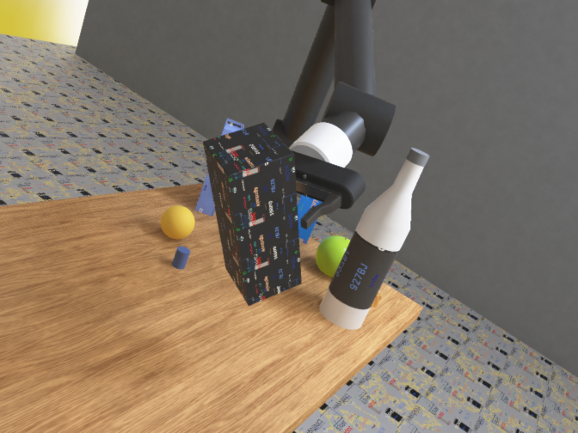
Which lies at the greater depth: the bottle at [372, 249] or the spot at [402, 348]?
A. the spot at [402, 348]
B. the bottle at [372, 249]
=> A.
In three-dimensional space, how far apart are the spot at [260, 211] and the ball at [177, 222]?
A. 20.4cm
B. 39.0cm
=> B.
Compute the depth of the ball at [177, 222] in camera coordinates.
A. 93.5cm
B. 62.9cm
C. 42.4cm
D. 28.5cm
=> A.
